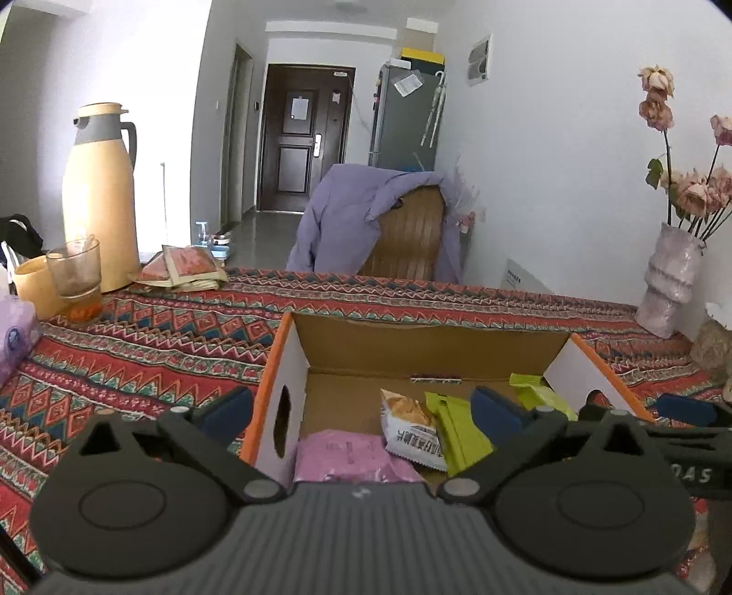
The camera sees the surface at (447, 402) at a depth of 0.31 meters.
The photo places the surface at (290, 51) at a depth of 3.56 meters.
Seen from the camera, the surface at (431, 478) lies at a depth of 0.24 meters.
When the surface at (441, 49) and the surface at (485, 154) are compared by camera distance, the farther is the surface at (441, 49).
The surface at (485, 154) and the surface at (448, 315) are 1.70 meters apart.
The camera is separated from the surface at (448, 315) by 0.53 meters.
Looking through the camera, the surface at (105, 269) is about 0.43 meters away.
